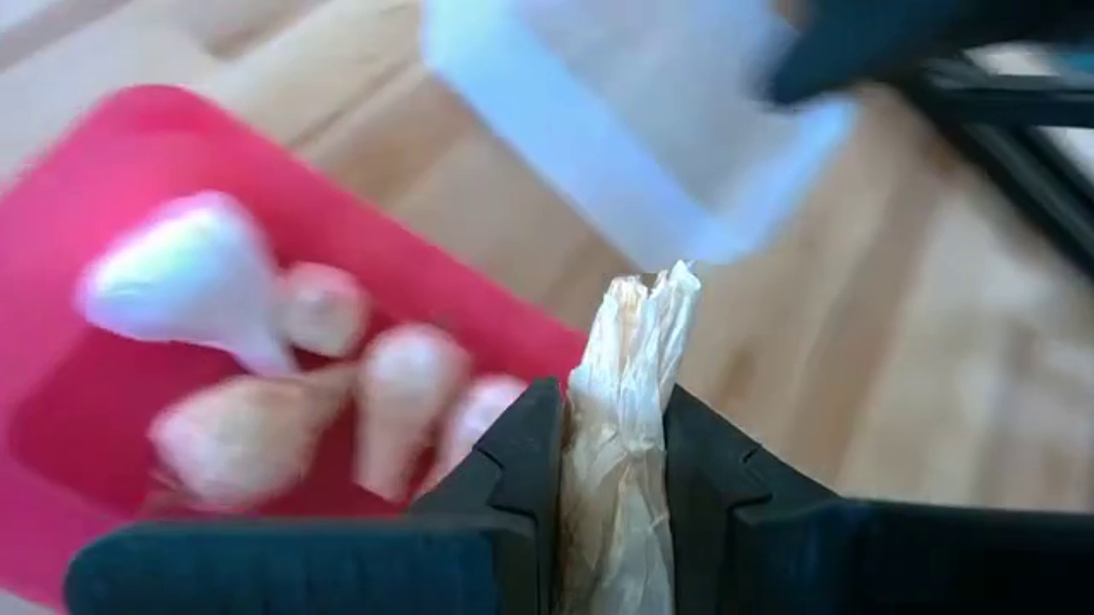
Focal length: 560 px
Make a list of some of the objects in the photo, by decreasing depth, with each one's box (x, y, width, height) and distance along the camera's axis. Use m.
1. white plastic container: [422, 0, 433, 270], 0.314 m
2. red plastic tray: [0, 85, 585, 520], 0.185 m

